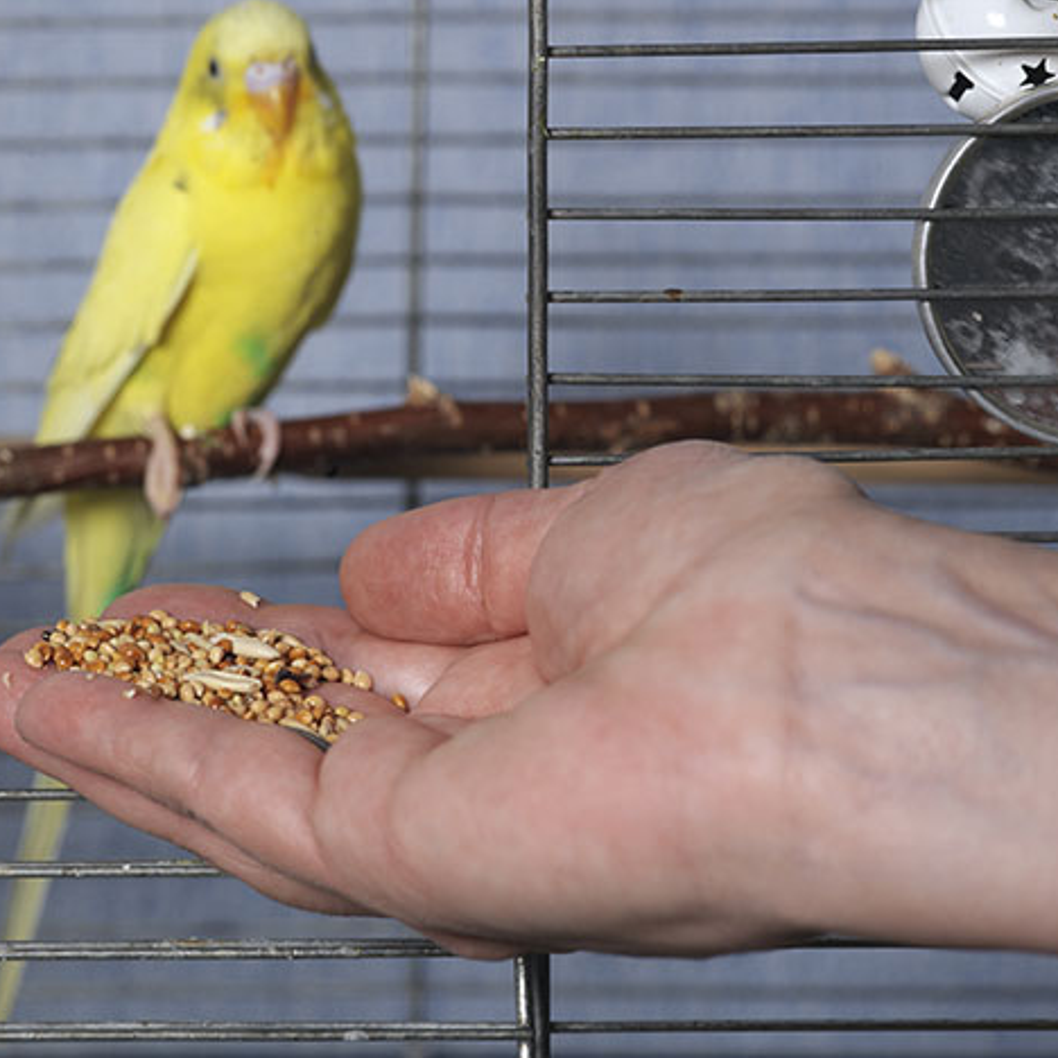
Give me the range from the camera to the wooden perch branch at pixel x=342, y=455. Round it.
approximately 51 cm

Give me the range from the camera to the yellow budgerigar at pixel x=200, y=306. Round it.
approximately 57 cm

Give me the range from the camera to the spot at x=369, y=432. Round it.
approximately 51 cm

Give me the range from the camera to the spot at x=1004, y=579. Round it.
approximately 34 cm

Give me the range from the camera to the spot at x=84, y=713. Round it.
approximately 37 cm

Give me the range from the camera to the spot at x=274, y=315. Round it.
approximately 57 cm

